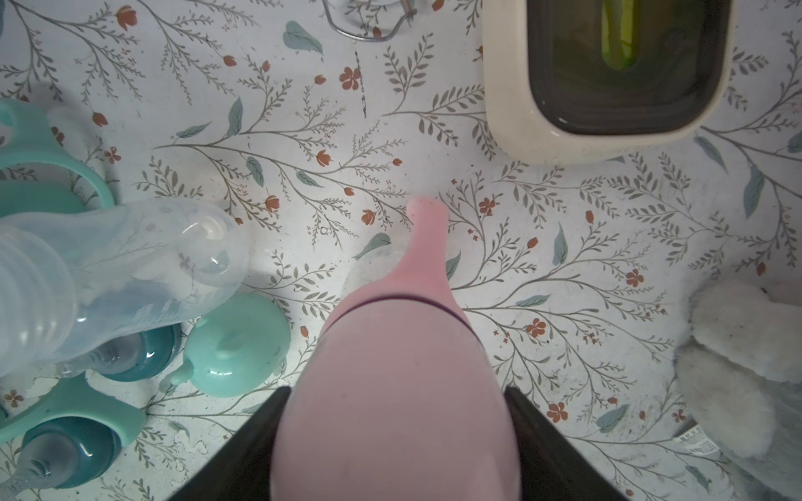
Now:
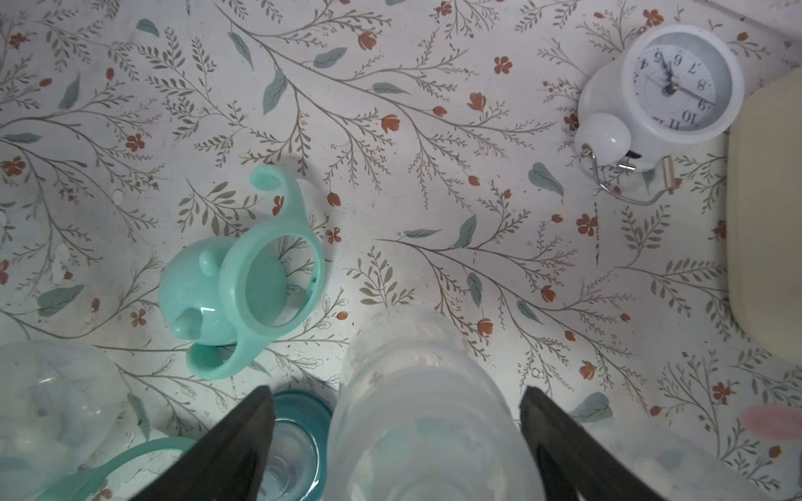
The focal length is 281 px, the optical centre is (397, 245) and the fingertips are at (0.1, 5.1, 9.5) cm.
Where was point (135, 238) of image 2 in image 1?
out of view
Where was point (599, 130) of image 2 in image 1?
out of view
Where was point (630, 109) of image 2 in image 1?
out of view
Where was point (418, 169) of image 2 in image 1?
[171, 63]
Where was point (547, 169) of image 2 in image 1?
[301, 27]
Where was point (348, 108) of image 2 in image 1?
[77, 12]
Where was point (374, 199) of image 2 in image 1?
[138, 108]
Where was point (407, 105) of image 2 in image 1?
out of view
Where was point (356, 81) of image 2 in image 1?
out of view
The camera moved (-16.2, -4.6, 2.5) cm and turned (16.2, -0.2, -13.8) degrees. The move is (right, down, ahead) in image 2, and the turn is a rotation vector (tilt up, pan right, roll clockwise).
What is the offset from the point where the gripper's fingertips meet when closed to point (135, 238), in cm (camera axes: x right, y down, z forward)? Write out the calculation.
In image 1: out of view, so can't triangulate
Depth ≈ 21.0 cm
Right of the camera = (x - centre x) · depth / focal length = (135 - 397) · 21.0 / 281 = -19.6 cm
Down from the camera = (y - centre y) · depth / focal length = (238 - 245) · 21.0 / 281 = -0.5 cm
From the fingertips = (right, down, depth) - fingertips = (-19.6, -0.5, 21.0) - (0.1, 5.1, 9.5) = (-19.7, -5.6, 11.5) cm
Between the fingers? no
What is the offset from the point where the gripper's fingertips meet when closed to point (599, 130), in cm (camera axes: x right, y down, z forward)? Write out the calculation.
In image 1: out of view, so can't triangulate
Depth ≈ 19.7 cm
Right of the camera ≈ 14.2 cm
Down from the camera ≈ -7.5 cm
From the fingertips = (right, down, depth) - fingertips = (14.2, -7.5, 19.7) - (0.1, 5.1, 9.5) = (14.1, -12.6, 10.2) cm
Between the fingers? no
